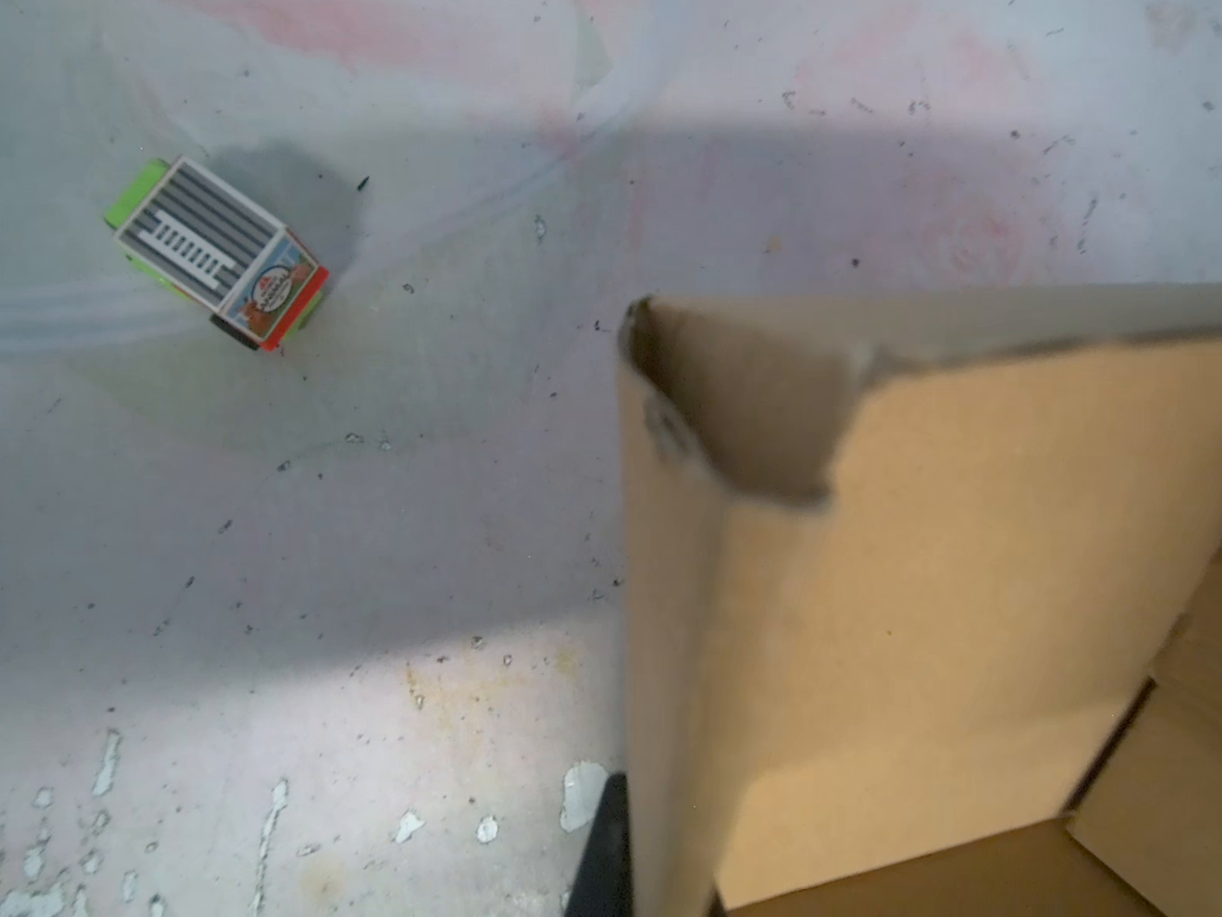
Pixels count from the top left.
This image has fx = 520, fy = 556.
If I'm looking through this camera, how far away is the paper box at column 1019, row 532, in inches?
4.3 in
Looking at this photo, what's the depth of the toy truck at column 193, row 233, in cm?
12.7 cm
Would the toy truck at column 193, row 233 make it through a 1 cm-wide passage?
No
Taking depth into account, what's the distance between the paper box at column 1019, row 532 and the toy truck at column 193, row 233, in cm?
20.0 cm
